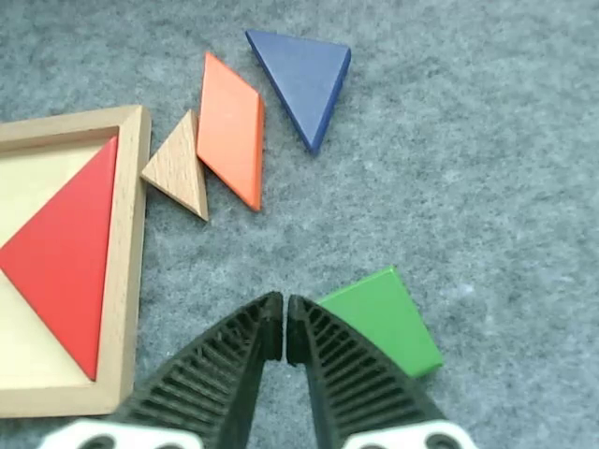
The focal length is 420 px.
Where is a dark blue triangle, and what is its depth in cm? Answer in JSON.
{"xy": [306, 69], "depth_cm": 16.9}
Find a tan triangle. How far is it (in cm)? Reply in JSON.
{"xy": [175, 170], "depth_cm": 16.5}
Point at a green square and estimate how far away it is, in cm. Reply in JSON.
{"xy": [377, 306], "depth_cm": 13.8}
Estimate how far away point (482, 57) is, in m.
0.171
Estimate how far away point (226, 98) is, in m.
0.172
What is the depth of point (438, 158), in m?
0.161
